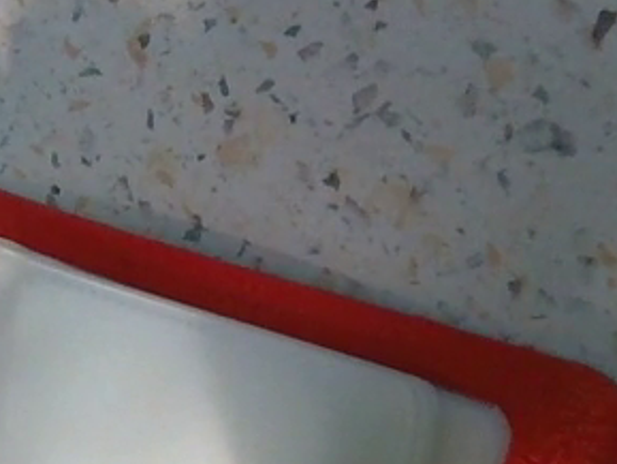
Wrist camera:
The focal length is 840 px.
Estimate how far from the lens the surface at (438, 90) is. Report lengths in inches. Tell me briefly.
The surface at (438, 90) has a depth from the camera of 3.7 inches.

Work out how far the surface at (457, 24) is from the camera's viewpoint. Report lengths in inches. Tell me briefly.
The surface at (457, 24) lies at roughly 3.6 inches from the camera.

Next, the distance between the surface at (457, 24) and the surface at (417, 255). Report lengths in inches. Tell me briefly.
The distance from the surface at (457, 24) to the surface at (417, 255) is 1.0 inches.

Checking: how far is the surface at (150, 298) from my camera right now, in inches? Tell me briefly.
Looking through the camera, the surface at (150, 298) is about 4.0 inches away.

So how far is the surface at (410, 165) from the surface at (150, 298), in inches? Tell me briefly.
Between the surface at (410, 165) and the surface at (150, 298), the distance is 1.4 inches.

